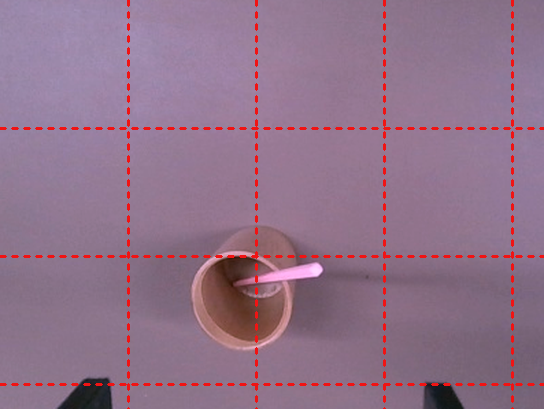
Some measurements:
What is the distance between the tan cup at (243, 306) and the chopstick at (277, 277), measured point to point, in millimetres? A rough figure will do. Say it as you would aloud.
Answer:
One hundred nineteen millimetres
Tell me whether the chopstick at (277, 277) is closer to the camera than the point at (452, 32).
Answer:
Yes
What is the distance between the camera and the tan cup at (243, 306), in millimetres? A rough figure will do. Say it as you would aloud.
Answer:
Five hundred nine millimetres
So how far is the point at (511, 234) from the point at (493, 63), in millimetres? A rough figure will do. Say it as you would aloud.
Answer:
One hundred seventy-one millimetres
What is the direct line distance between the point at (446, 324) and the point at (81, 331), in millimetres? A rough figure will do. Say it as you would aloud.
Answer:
Three hundred eighty-four millimetres
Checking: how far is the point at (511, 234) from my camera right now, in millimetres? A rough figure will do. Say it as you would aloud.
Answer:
Five hundred twenty-two millimetres
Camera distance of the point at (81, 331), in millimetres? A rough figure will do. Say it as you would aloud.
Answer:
Five hundred seventy-four millimetres
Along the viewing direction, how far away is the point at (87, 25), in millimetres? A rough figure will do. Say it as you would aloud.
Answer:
Five hundred twenty-nine millimetres
